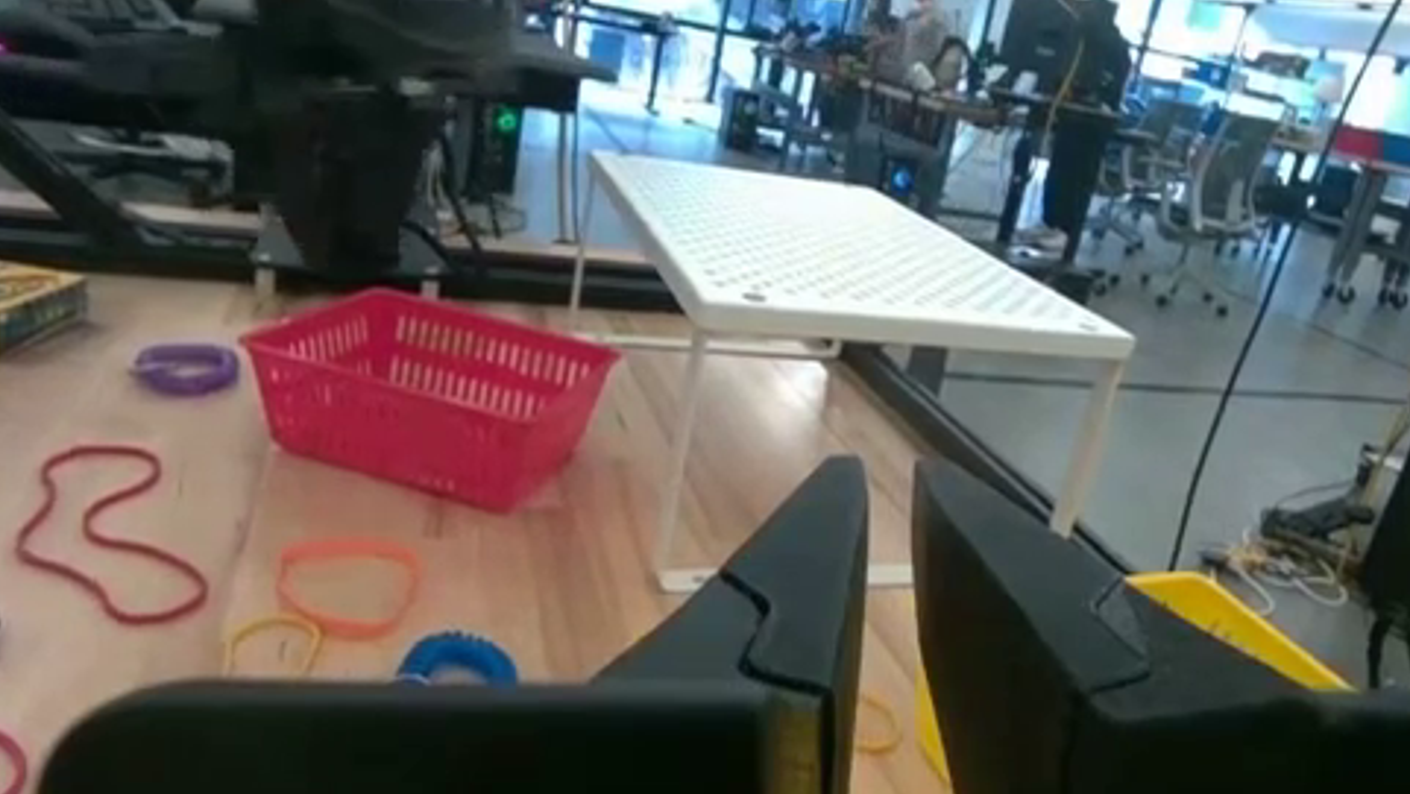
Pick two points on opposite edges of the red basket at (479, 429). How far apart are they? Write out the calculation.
Actual size ≈ 16.0 cm
Edge pixels: (248, 347), (579, 437)
Size in the image = √((579 - 248)² + (437 - 347)²) = 343 px
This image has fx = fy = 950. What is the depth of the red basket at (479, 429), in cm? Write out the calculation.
Depth = focal length · actual size / size in the image = 950 · 16.0 / 343 = 44.3 cm
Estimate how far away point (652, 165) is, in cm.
64.5
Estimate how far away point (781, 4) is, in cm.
406.7
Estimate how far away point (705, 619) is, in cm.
6.7
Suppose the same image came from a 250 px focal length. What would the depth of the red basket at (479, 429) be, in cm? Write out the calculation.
Depth = focal length · actual size / size in the image = 250 · 16.0 / 343 = 11.7 cm
